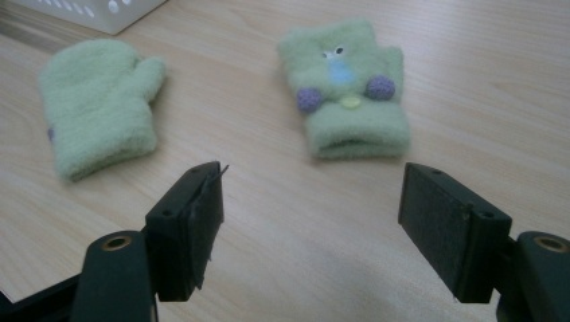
**Question:** Give me the range from the camera to point (132, 124).
A. 371 millimetres B. 172 millimetres
**Answer:** B

**Question:** Estimate the real-world distance between point (30, 18) and point (566, 90).
A. 269 millimetres B. 477 millimetres
**Answer:** B

**Question:** which one is more distant point (30, 18) or point (253, 303)
A. point (253, 303) B. point (30, 18)
**Answer:** B

**Question:** Work out how far point (106, 183) is from the camera's viewpoint.
A. 175 millimetres B. 110 millimetres
**Answer:** A

**Question:** Now determine: point (566, 90) or point (472, 293), which is farther from the camera?
A. point (472, 293) B. point (566, 90)
**Answer:** B

**Question:** How far away does point (391, 171) sit from the point where this was shot?
A. 76 millimetres B. 159 millimetres
**Answer:** B

